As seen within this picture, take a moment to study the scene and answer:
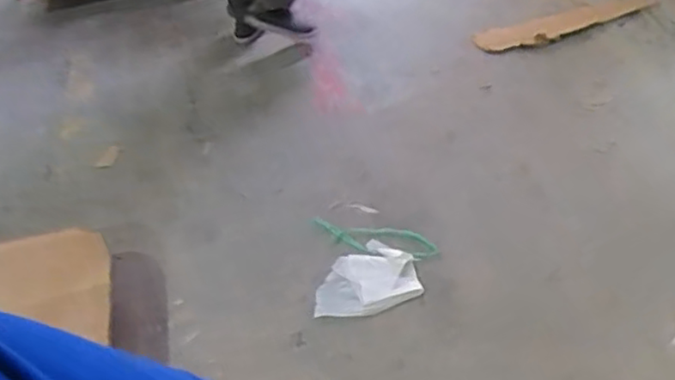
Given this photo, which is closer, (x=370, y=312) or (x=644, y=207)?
(x=370, y=312)

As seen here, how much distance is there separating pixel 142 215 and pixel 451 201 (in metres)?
0.843

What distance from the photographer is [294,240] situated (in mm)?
1743

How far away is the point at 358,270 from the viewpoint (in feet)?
5.509

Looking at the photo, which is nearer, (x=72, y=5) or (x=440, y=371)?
(x=440, y=371)

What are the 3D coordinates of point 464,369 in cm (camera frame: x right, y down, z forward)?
(28.8, 40.7, 151.4)

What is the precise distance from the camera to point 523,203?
72.37 inches

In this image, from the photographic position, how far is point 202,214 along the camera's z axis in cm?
180.5

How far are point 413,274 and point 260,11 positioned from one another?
0.943m

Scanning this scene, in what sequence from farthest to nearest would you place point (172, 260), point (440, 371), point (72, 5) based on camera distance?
point (72, 5) → point (172, 260) → point (440, 371)

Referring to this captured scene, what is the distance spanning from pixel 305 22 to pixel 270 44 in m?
0.145

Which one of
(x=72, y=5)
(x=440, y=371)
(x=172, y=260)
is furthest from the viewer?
(x=72, y=5)

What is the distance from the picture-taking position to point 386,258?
169.8 centimetres

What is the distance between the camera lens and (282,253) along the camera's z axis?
1723 mm

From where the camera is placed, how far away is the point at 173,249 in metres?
1.730

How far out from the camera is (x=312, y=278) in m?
1.665

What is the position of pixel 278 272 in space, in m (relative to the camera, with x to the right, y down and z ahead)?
(-0.149, 0.208, 1.687)

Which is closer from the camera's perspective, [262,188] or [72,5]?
[262,188]

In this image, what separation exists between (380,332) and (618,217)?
73.2 centimetres

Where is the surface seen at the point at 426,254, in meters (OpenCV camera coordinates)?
(0.228, 0.164, 1.705)

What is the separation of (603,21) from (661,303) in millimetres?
1166

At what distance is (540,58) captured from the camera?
2241 millimetres

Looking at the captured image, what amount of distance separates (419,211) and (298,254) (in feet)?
1.166
